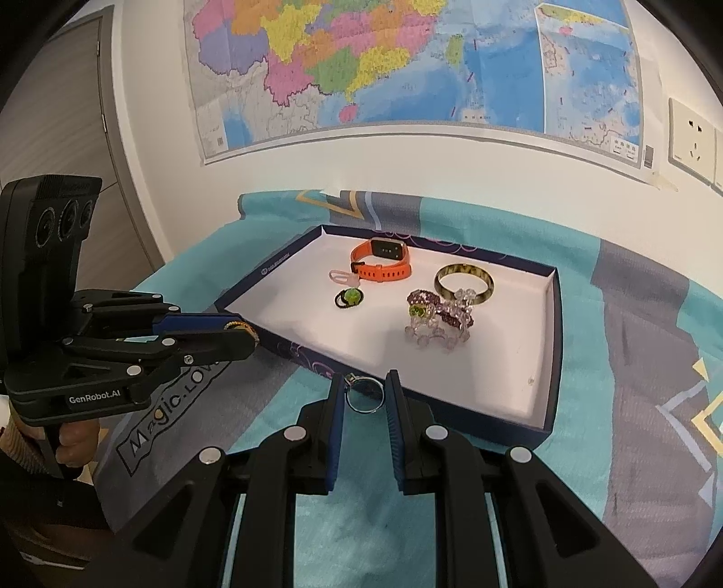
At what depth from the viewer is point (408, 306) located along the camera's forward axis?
0.257 m

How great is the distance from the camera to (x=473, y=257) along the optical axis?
0.907 feet

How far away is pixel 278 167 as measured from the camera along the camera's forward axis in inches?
18.93

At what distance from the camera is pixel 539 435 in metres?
0.120

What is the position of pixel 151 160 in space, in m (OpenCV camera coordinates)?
(-0.891, -0.643, 0.777)

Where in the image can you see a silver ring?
(363, 395)

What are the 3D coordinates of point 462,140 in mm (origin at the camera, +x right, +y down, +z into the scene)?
(127, -220, 289)

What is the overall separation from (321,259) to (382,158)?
0.601 ft

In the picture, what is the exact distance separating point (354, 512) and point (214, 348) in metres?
0.121

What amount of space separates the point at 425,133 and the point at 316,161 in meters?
0.206

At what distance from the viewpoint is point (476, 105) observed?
247 mm

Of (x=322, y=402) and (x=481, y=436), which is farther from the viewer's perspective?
(x=481, y=436)

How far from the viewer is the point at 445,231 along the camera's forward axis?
35.9cm

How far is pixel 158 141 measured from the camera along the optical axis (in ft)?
2.190

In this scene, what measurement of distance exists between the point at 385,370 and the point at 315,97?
0.426 m

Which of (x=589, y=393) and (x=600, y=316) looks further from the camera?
(x=600, y=316)

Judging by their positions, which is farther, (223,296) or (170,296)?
(170,296)

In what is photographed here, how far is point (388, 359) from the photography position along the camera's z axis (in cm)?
21.3
